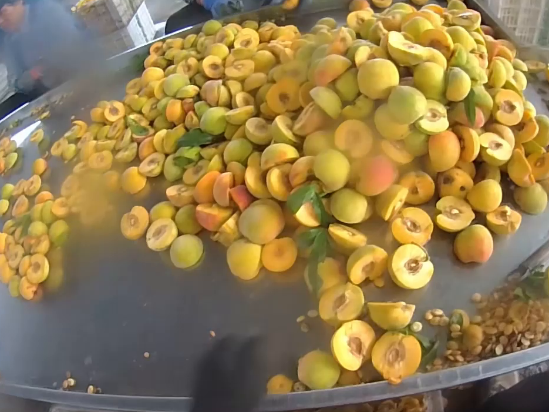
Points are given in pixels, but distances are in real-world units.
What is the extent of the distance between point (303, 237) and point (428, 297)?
0.654 ft

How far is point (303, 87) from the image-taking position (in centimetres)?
62.3

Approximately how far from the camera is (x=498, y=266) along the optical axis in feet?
1.514

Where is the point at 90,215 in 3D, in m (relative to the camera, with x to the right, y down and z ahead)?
(-0.409, 0.012, 0.730)

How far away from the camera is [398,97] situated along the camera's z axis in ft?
1.533

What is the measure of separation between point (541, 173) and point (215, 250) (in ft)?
1.873

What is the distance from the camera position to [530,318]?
36.0 centimetres

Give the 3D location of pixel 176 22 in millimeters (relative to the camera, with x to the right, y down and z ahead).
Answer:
(-398, -720, 1259)

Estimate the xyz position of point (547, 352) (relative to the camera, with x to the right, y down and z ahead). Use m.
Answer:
(0.326, 0.171, 0.318)

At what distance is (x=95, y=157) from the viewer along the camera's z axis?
815mm

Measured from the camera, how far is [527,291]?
0.390m

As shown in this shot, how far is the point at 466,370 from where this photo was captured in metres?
0.343

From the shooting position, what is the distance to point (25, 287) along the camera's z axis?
2.156ft

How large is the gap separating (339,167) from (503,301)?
0.982ft

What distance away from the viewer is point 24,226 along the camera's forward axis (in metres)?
0.736
